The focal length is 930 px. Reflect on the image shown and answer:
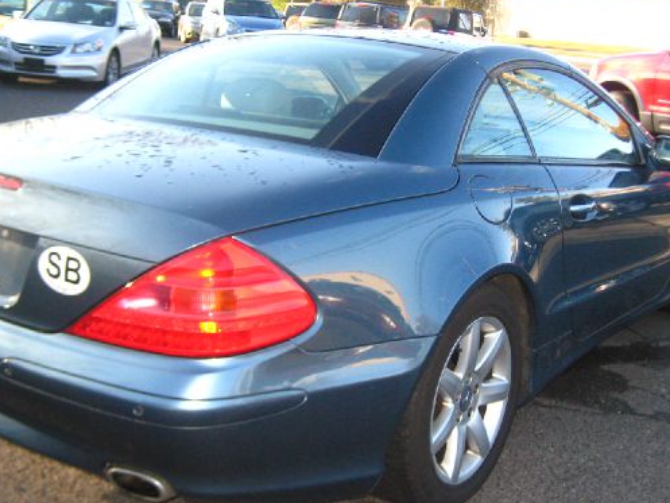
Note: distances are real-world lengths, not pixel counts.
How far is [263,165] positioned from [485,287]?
828mm

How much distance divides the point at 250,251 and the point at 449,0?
68.5 meters

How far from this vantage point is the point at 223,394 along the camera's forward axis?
7.33ft

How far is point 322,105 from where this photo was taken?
326 centimetres

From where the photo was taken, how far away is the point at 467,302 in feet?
9.31

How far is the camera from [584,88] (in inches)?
167

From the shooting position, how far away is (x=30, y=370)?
2362mm

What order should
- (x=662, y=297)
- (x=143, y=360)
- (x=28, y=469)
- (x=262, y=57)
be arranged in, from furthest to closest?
(x=662, y=297) > (x=262, y=57) > (x=28, y=469) > (x=143, y=360)

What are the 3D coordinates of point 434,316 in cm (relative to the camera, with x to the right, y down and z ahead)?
(29, 19, 267)

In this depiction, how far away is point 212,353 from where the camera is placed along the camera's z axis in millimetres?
2263

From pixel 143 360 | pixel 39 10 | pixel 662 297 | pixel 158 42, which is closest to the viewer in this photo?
pixel 143 360

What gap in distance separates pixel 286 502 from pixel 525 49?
230 cm

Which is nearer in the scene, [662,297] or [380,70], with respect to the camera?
[380,70]

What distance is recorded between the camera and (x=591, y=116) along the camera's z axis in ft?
13.7

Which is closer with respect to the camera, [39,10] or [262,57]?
[262,57]

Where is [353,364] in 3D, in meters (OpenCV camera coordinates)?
(0.05, 0.30, 2.46)

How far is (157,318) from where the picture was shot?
2.28 m

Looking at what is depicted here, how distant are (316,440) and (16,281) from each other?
905 mm

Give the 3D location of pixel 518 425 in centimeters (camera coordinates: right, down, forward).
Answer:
(74, 70, 376)

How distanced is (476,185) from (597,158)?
1.16 m

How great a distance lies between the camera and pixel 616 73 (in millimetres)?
11081

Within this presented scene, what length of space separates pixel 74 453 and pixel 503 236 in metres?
1.52

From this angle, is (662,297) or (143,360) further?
(662,297)
